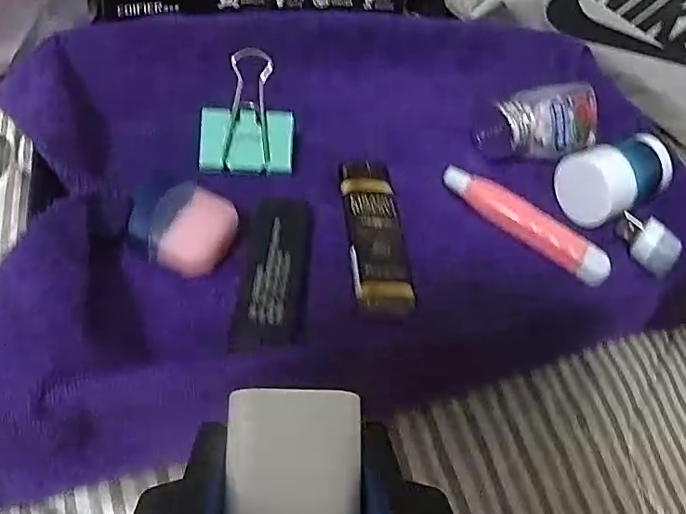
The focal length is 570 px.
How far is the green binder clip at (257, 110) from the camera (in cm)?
25.5
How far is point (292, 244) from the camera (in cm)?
21.8
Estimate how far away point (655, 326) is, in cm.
22.9
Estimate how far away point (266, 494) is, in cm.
10.0
